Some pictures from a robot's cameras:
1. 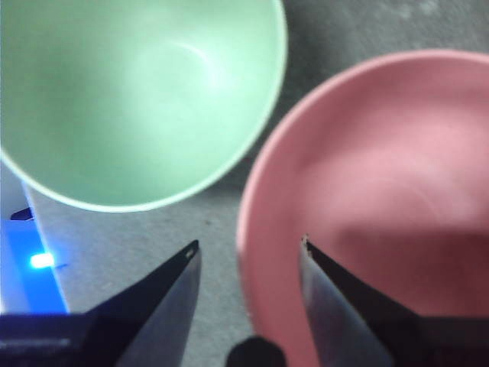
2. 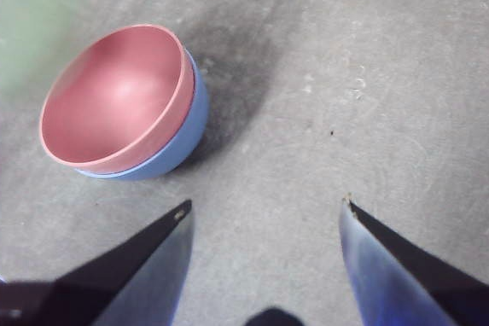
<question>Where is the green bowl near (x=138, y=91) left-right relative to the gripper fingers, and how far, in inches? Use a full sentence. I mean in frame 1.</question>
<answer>Centering the tool tip on the green bowl near (x=138, y=91) calls for a sideways translation of 3 inches to the left.</answer>
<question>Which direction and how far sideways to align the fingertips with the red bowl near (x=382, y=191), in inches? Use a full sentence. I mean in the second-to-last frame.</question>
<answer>Lining my fingers up with the red bowl near (x=382, y=191) takes a sideways move of 3 inches to the right.</answer>
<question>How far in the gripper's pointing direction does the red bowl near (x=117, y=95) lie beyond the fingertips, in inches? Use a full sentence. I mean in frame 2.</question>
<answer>Measured along the approach axis, the fingertips are short of the red bowl near (x=117, y=95) by 11 inches.</answer>
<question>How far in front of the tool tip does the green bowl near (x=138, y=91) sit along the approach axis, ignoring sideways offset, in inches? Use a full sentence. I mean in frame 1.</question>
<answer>The forward distance from the fingertips along the approach axis to the green bowl near (x=138, y=91) is 5 inches.</answer>
